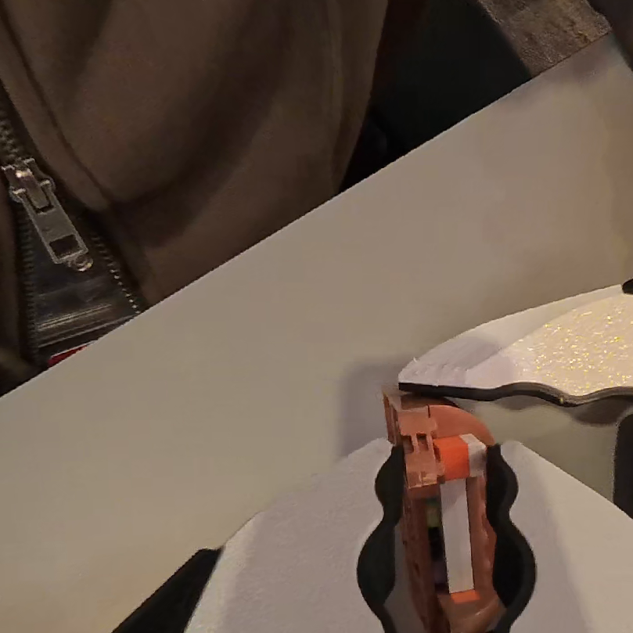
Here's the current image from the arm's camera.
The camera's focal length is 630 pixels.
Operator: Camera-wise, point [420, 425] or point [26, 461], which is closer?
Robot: I'd say point [420, 425].
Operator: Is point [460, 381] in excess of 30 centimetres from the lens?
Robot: no
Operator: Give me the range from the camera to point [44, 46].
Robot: The depth is 18.3 centimetres.
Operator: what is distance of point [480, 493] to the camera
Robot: 14.1 centimetres, roughly.
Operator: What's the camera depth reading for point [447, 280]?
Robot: I'd estimate 25.8 centimetres.
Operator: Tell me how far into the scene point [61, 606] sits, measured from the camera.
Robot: Point [61, 606] sits about 21.5 centimetres away.
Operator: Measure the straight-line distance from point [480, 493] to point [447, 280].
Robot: Close to 12.9 centimetres.
